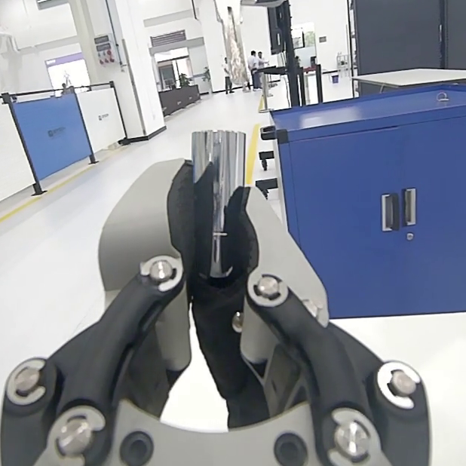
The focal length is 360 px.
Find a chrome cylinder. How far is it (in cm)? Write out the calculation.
Position in the image: (216, 152)
Edges: (218, 130), (218, 277)
Size in pixels = 277 - 130 = 147 px
Physical size ≈ 4.9 cm
Depth = focal length · physical size / size in pixels = 360 · 4.9 / 147 = 12.0 cm
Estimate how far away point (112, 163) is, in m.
5.090
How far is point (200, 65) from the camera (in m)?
7.512
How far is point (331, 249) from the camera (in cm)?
108.4
